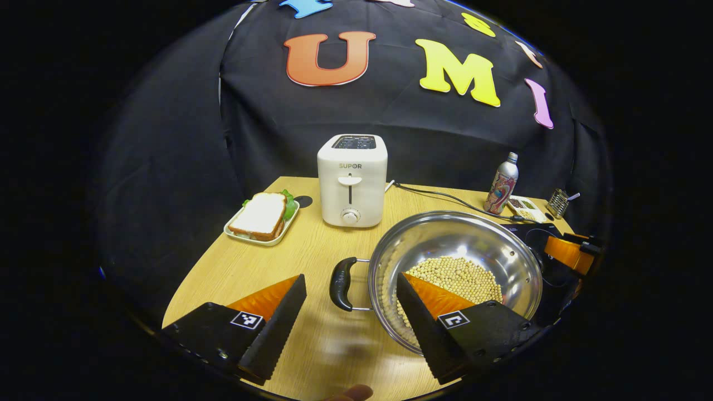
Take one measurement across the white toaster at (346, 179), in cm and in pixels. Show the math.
Actual size ≈ 10.8 cm
Endpoints: (319, 179), (385, 181)
Apparent size = √((385 − 319)² + (181 − 179)²) = 66 px
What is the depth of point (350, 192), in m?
0.29
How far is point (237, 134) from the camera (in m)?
0.47
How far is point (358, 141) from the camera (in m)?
0.36
